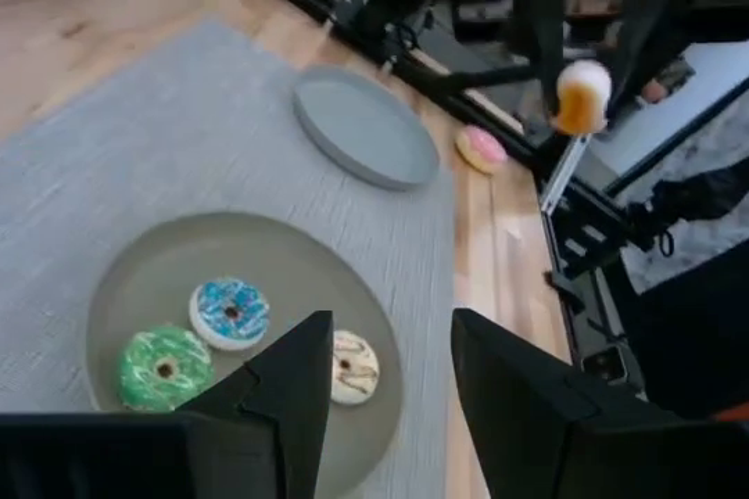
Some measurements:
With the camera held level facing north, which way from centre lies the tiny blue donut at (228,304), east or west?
West
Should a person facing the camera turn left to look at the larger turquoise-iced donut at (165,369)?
No
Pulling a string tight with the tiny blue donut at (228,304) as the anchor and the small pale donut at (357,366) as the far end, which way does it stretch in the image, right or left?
Right
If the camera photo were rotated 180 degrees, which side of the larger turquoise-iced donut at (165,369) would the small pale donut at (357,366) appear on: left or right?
Left
